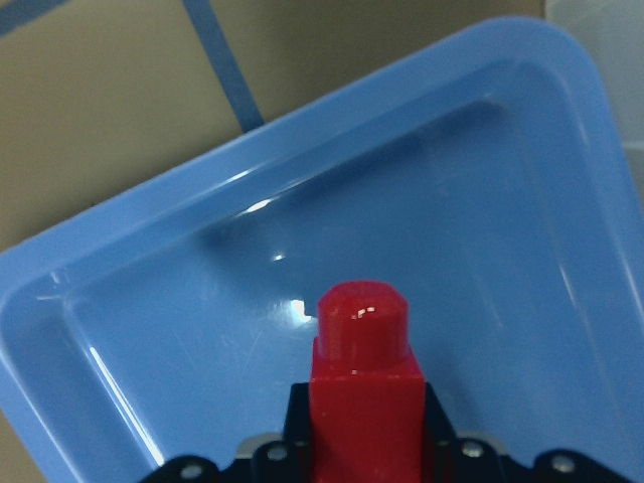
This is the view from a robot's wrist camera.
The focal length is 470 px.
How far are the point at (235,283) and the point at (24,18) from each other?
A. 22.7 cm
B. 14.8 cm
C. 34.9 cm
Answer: B. 14.8 cm
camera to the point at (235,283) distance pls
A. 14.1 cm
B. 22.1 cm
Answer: B. 22.1 cm
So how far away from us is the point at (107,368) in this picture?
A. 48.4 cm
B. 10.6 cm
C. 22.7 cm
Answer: C. 22.7 cm
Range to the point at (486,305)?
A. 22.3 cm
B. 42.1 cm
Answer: A. 22.3 cm
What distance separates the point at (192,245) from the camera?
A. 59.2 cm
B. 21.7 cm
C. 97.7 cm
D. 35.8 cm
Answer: B. 21.7 cm
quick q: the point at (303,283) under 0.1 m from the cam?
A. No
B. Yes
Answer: A. No
